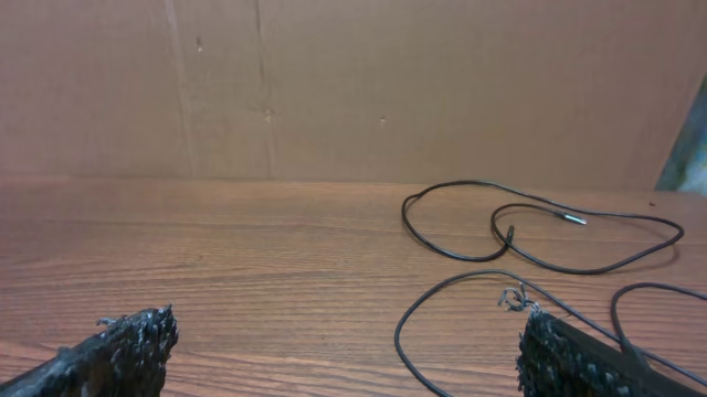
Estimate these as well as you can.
> Please verify whether the lens is less than 26 cm from the surface at column 488, row 45. Return a boolean.
false
> Along the viewing direction, how far away is the surface at column 396, row 85?
56.2 cm
> Estimate how far from the lens the surface at column 536, row 96 is.
55.5 cm
> the depth at the surface at column 307, row 299?
36.6 cm
> Does the camera see the surface at column 609, row 313 at a greater distance than the surface at column 52, row 161? Return a boolean.
false
